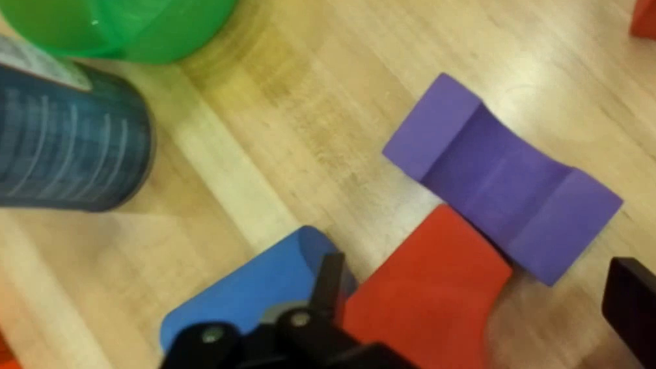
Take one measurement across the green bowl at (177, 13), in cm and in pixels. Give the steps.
True size ≈ 9.1 cm
Edge pixels: (11, 24), (222, 24)
Apparent size = 222 - 11 = 211 px
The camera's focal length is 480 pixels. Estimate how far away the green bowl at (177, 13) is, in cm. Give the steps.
Distance from the camera = focal length · true size / apparent size = 480 · 9.1 / 211 = 20.7 cm
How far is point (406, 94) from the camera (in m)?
0.212
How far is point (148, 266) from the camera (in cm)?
24.6
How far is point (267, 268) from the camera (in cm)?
19.1
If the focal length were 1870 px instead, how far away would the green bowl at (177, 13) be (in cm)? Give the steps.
Distance from the camera = focal length · true size / apparent size = 1870 · 9.1 / 211 = 80.6 cm
